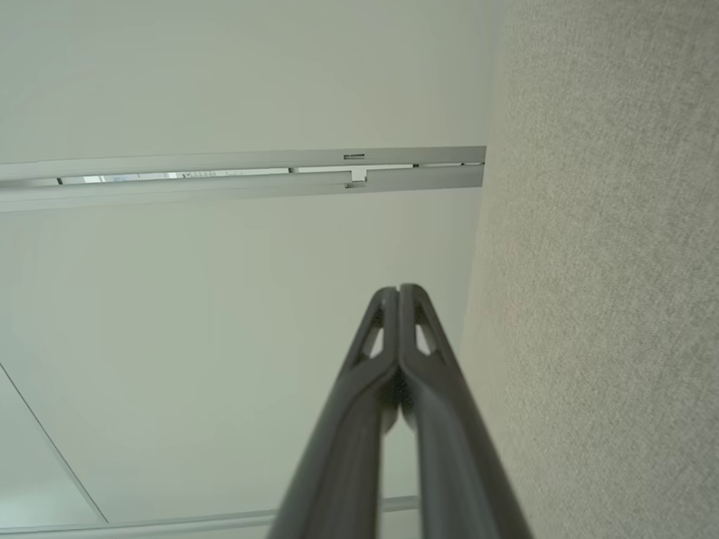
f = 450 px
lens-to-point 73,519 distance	110.4cm
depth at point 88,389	91.3cm
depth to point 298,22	62.9cm
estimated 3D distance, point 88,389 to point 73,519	44.2cm
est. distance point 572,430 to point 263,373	76.8cm
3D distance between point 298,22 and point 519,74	42.3cm
